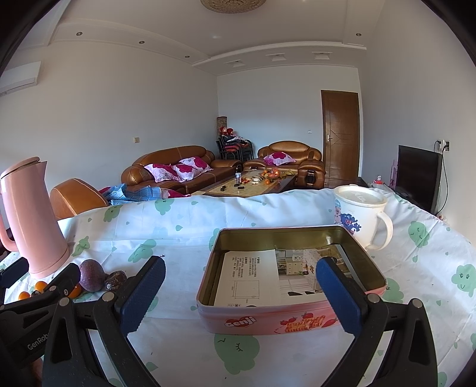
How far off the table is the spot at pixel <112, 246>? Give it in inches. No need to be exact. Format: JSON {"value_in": 0}
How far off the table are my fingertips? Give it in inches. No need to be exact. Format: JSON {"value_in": 4}
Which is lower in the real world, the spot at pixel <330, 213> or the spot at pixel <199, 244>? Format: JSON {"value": "spot at pixel <199, 244>"}
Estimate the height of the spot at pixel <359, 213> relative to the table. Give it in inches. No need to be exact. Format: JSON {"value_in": 3}
